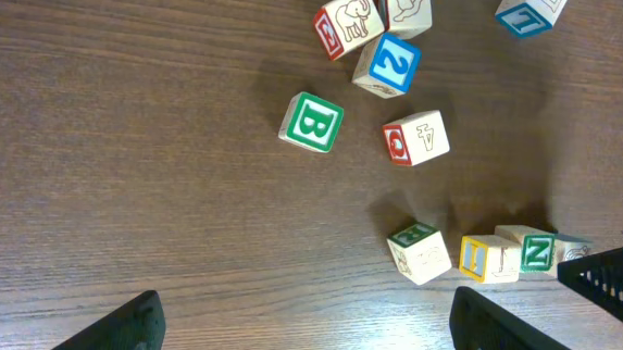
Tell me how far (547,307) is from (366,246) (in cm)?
19.0

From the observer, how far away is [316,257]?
0.259m

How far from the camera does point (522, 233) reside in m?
0.273

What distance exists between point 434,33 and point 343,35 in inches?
3.53

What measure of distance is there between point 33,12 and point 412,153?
0.245 meters

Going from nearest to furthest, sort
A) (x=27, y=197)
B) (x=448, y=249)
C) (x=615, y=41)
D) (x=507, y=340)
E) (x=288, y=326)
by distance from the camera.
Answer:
1. (x=507, y=340)
2. (x=27, y=197)
3. (x=288, y=326)
4. (x=448, y=249)
5. (x=615, y=41)

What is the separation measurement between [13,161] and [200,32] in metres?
0.137

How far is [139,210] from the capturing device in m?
0.227

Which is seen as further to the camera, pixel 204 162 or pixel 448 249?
pixel 448 249

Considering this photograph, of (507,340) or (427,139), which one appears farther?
(427,139)

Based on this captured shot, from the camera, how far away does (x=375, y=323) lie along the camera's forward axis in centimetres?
27.5

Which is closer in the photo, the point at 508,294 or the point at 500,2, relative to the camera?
the point at 500,2

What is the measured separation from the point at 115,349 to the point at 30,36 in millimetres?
216

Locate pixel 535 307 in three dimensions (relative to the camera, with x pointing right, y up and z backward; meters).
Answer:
(0.201, -0.119, -0.313)

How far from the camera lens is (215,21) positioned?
22.9 cm

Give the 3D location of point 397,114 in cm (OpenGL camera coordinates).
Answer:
(6.4, 4.5, -26.4)

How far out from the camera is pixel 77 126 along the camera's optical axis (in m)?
0.215

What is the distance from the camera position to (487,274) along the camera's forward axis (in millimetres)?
259

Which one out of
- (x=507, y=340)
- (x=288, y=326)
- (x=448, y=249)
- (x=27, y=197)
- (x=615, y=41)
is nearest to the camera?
(x=507, y=340)

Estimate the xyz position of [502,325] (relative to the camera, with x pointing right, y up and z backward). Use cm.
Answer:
(3.9, -3.1, -7.2)

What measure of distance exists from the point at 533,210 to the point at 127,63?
0.331 m

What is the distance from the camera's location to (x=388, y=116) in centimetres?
26.2

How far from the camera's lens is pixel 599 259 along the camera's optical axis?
0.234 m
